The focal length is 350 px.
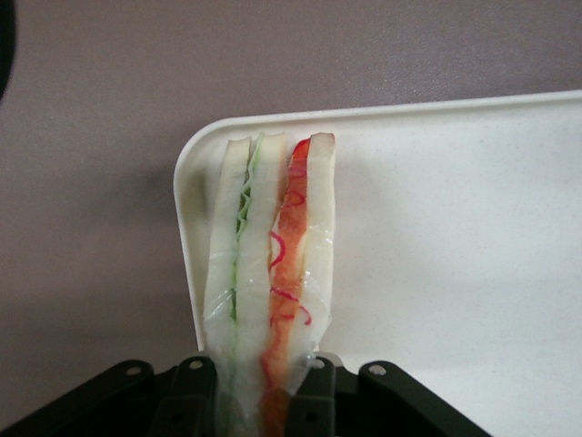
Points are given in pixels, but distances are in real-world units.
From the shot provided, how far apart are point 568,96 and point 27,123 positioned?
0.890ft

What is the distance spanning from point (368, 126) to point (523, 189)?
0.268 feet

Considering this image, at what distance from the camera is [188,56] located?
174 mm

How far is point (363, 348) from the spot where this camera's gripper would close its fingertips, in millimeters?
65

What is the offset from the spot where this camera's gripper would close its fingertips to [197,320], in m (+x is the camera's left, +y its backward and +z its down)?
(0.041, -0.033, 0.002)

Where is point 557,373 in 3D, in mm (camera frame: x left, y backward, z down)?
(-144, -191, 82)

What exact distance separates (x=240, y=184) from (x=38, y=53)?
0.444ft

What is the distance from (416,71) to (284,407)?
0.498 ft

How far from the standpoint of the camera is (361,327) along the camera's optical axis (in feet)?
0.641

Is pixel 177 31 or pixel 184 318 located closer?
pixel 177 31

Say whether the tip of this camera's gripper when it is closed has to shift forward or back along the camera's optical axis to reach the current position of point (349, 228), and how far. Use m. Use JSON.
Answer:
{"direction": "forward", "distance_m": 0.019}

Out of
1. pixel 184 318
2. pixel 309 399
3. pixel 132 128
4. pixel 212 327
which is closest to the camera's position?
pixel 309 399

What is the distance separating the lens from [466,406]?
0.201 metres

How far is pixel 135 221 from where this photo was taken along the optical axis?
0.198 metres

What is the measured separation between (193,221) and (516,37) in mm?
177

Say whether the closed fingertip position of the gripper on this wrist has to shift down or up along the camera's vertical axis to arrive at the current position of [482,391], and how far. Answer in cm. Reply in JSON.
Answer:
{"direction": "down", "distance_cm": 4.2}

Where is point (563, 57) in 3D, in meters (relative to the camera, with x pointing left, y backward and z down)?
(-0.120, -0.157, -0.074)

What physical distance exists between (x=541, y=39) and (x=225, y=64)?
145 millimetres

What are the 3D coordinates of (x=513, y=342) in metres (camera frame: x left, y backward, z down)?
(-0.119, -0.189, 0.065)

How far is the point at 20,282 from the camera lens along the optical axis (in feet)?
0.707

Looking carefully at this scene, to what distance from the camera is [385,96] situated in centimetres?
16.8

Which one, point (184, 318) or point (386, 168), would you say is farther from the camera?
point (184, 318)

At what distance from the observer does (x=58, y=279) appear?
21.2cm

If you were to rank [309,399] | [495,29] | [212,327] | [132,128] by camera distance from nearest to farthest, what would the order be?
[309,399]
[212,327]
[495,29]
[132,128]

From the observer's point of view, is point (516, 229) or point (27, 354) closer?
point (516, 229)

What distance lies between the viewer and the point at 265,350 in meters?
0.114

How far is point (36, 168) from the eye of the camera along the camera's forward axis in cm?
19.7
